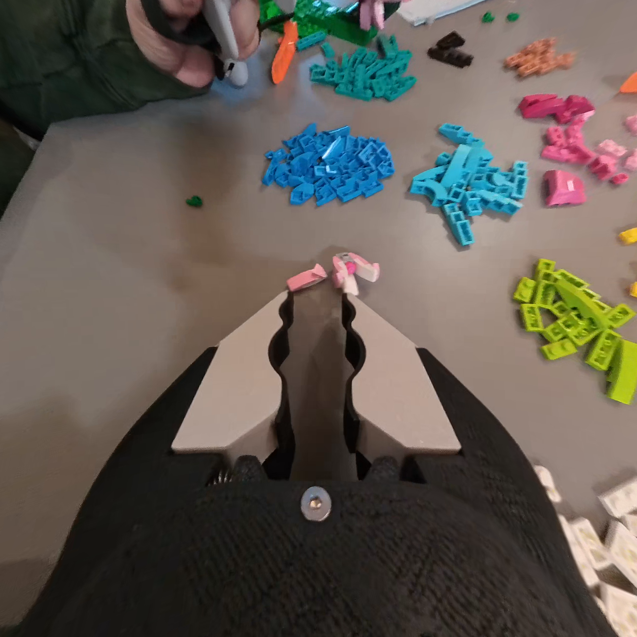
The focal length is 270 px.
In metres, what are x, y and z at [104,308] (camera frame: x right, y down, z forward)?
(-0.136, -0.007, 0.170)

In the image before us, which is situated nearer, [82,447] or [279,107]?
[82,447]

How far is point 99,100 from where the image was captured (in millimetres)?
229

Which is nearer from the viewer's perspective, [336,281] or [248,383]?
[248,383]

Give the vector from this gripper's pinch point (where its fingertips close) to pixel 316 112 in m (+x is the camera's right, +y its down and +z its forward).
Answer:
(-0.001, -0.161, 0.074)

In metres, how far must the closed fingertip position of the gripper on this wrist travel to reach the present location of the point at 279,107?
0.189

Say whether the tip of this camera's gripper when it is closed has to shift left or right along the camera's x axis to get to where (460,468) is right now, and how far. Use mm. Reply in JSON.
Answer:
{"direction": "right", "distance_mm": 32}

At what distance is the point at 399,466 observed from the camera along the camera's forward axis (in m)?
0.065

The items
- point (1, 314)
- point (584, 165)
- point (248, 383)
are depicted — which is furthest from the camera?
point (584, 165)

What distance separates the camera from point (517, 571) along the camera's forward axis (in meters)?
0.042

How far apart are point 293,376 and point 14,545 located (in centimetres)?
15.2

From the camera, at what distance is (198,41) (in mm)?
162

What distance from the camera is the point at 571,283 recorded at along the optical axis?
16.0 centimetres

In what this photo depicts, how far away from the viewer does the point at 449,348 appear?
152 mm

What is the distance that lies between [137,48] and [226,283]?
20.2cm

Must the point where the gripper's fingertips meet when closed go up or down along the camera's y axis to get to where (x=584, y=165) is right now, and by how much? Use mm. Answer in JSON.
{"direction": "up", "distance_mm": 98}

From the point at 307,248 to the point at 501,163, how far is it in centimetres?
16.0

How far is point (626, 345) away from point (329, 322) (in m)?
0.157

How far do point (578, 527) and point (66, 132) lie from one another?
431 mm

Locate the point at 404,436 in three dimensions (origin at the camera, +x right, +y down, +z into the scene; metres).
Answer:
(0.021, 0.029, 0.066)

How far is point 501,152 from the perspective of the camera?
20.2 centimetres

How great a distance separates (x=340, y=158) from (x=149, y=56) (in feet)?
0.508

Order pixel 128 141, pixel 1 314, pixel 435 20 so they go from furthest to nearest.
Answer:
pixel 435 20
pixel 128 141
pixel 1 314

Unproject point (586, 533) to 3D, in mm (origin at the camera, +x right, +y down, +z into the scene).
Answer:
(116, 94, 116)

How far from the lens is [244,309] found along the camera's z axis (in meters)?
0.166

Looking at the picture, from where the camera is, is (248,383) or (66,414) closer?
(248,383)

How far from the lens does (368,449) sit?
7.2 cm
